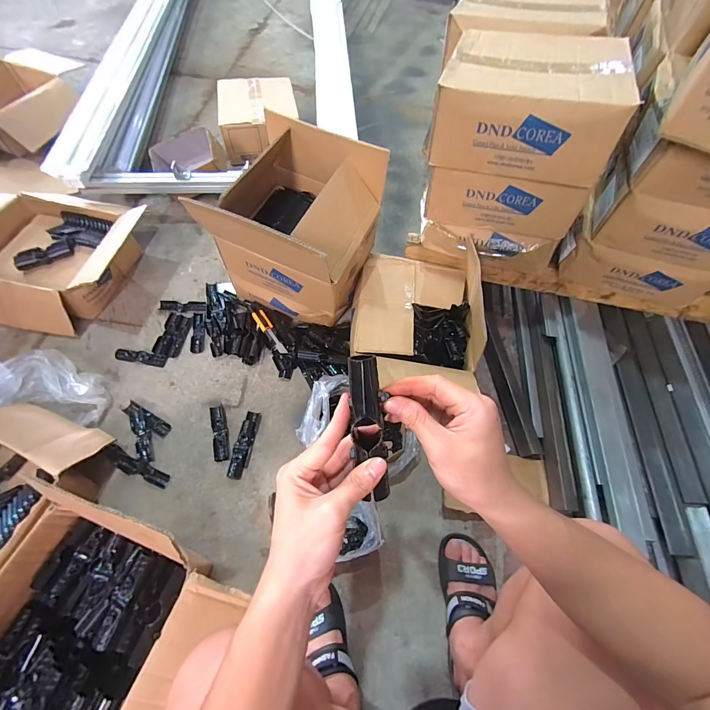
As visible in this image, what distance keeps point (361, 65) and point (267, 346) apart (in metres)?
1.612

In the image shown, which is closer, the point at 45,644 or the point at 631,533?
the point at 45,644

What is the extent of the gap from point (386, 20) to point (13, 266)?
2249 millimetres

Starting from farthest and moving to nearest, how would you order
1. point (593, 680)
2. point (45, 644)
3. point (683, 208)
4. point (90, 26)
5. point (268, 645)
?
point (90, 26)
point (683, 208)
point (45, 644)
point (593, 680)
point (268, 645)

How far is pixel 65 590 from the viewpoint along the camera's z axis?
590mm

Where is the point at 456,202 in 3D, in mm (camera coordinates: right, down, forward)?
(221, -334, 749)

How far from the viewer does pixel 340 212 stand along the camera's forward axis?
0.750m

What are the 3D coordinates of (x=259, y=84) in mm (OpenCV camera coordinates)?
(-359, -1018, 1293)

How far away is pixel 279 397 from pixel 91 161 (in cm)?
88.8

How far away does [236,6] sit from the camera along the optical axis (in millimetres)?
1923

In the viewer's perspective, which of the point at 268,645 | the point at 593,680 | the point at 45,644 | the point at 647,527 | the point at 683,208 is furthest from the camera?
the point at 647,527

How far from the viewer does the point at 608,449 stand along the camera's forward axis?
30.34 inches

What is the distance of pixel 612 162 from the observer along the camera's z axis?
29.80 inches

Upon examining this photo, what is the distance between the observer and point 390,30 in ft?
6.171

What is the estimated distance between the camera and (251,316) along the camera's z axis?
3.090ft

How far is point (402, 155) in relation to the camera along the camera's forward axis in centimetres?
137.2

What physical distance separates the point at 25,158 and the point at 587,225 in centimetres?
185.7

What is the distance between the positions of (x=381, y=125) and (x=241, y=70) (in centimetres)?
76.6

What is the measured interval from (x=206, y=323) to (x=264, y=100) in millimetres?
910

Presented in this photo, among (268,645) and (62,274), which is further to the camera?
(62,274)

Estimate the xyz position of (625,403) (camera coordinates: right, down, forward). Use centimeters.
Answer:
(65.4, 11.7, 82.9)

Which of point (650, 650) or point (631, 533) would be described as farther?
point (631, 533)

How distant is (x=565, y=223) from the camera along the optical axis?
28.79 inches
